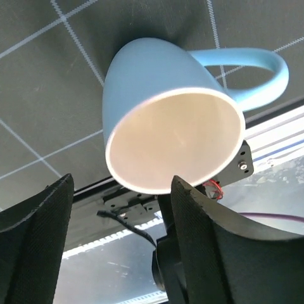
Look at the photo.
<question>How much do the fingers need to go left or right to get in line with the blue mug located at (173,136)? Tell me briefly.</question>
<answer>Estimate: 3.9 cm to the right.</answer>
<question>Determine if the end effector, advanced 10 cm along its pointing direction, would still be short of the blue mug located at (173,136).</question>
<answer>No.</answer>
